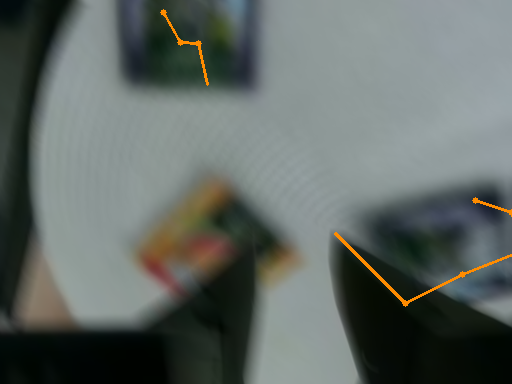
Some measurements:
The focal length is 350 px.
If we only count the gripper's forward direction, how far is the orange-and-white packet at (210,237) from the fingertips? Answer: 0.071 m
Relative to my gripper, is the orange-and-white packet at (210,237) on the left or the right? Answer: left
